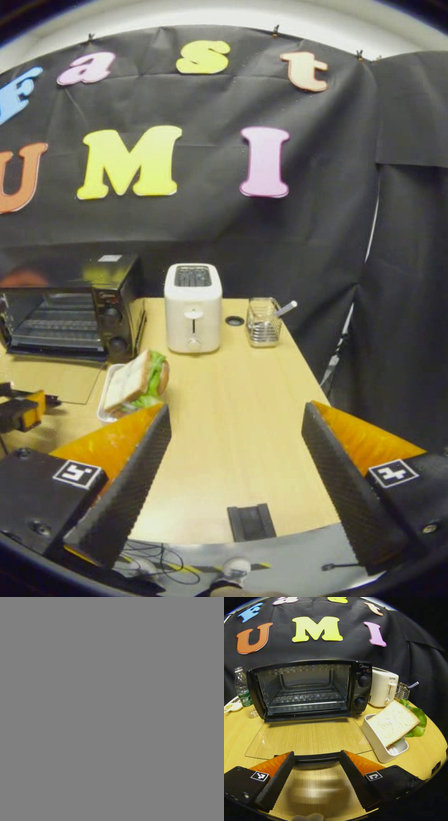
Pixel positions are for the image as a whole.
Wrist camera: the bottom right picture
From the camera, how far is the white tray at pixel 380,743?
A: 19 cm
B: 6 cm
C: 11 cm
A
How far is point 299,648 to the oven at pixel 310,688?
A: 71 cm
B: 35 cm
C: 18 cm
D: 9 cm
B
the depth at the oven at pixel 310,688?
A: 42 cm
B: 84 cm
A
